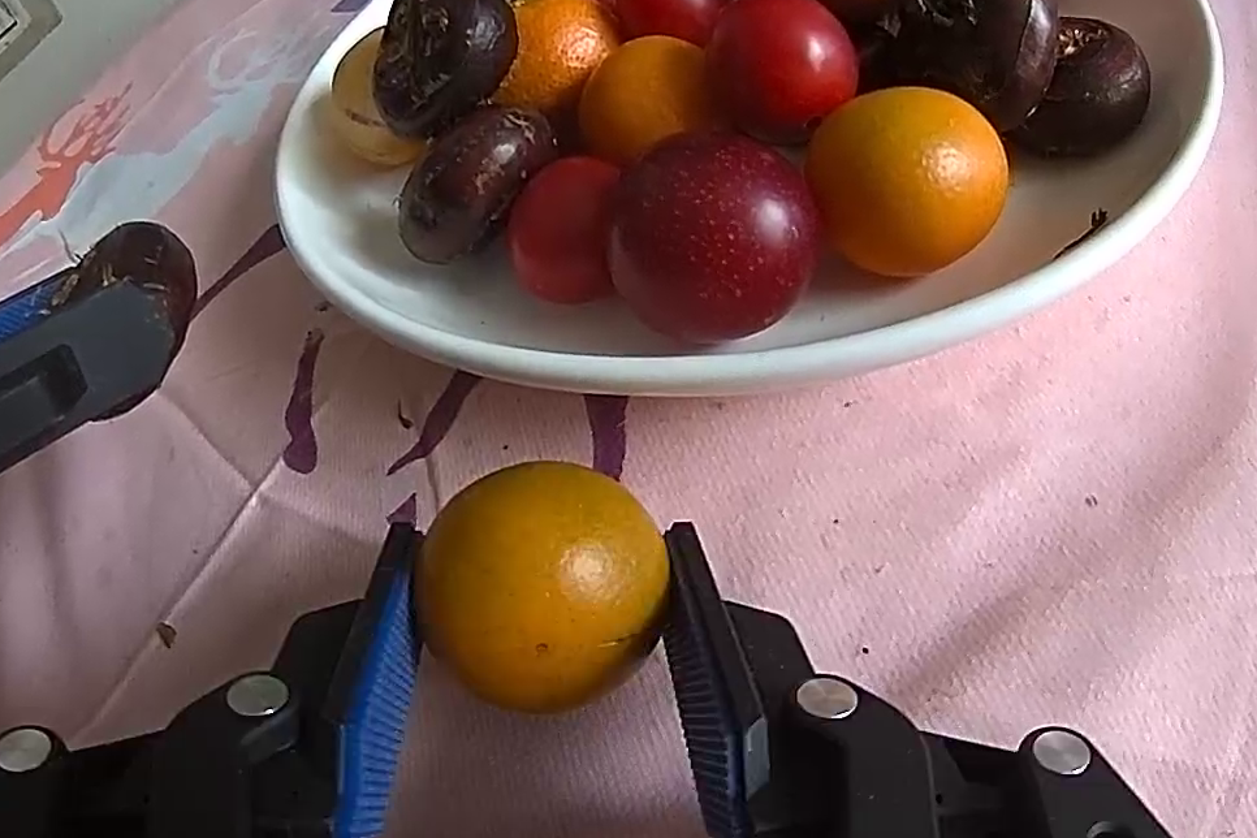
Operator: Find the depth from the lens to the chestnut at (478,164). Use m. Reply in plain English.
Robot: The depth of the chestnut at (478,164) is 0.164 m.
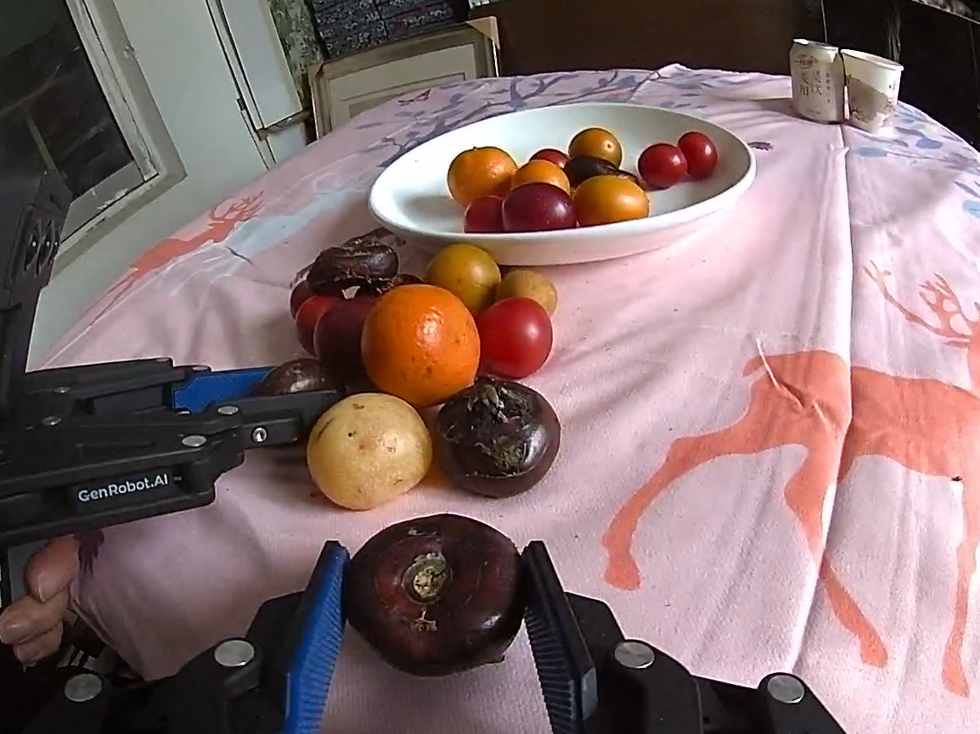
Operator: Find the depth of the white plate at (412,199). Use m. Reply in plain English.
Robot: The depth of the white plate at (412,199) is 0.354 m.
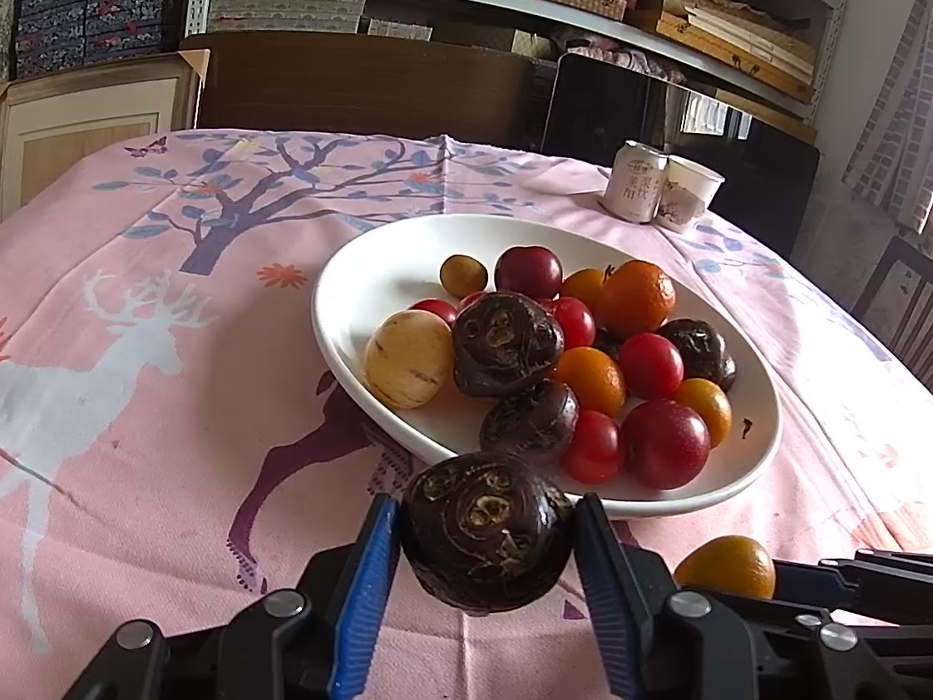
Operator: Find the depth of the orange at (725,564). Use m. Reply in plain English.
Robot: The depth of the orange at (725,564) is 0.149 m.
